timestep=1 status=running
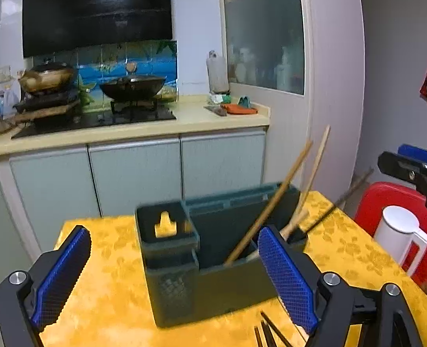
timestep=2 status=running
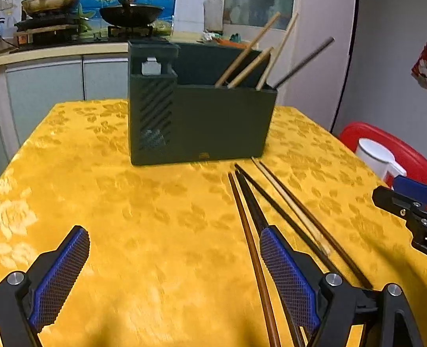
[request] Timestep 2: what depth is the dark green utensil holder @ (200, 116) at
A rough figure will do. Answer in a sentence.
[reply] The camera's distance to the dark green utensil holder @ (200, 116) comes out to 31 cm.
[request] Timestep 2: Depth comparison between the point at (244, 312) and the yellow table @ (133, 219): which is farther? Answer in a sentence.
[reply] Seen from the camera, of the point at (244, 312) and the yellow table @ (133, 219) the further one is the yellow table @ (133, 219).
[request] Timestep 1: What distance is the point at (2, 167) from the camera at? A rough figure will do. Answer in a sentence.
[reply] The camera is separated from the point at (2, 167) by 73 cm.
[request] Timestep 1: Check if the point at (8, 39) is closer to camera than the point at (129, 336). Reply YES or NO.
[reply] NO
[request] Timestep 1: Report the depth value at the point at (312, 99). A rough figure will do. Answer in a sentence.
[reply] Seen from the camera, the point at (312, 99) lies at a depth of 75 cm.
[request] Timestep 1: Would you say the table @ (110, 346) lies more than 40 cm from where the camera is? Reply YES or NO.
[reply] NO
